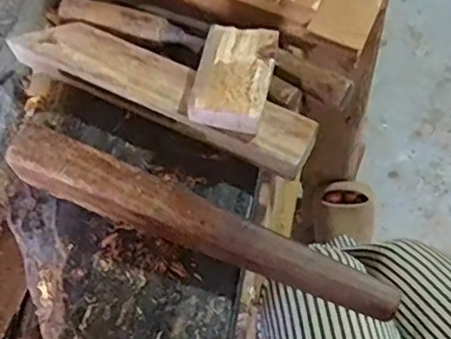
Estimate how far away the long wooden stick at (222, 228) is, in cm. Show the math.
Endpoints: (11, 146), (397, 311)
Physical size ≈ 33.9 cm
Apparent size = √((397 − 11)² + (311 − 146)²) = 420 px
Focal length ≈ 590 px
Distance from the camera = focal length × physical size / apparent size = 590 × 33.9 / 420 = 47.6 cm
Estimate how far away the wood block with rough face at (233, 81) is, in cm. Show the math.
Endpoints: (248, 29), (219, 130)
Physical size ≈ 9.0 cm
Apparent size = √((248 − 219)² + (130 − 29)²) = 105 px
Distance from the camera = focal length × physical size / apparent size = 590 × 9.0 / 105 = 50.6 cm
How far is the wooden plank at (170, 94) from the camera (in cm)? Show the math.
Endpoints: (15, 35), (306, 160)
Physical size ≈ 28.4 cm
Apparent size = √((306 − 15)² + (160 − 35)²) = 317 px
Distance from the camera = focal length × physical size / apparent size = 590 × 28.4 / 317 = 52.9 cm
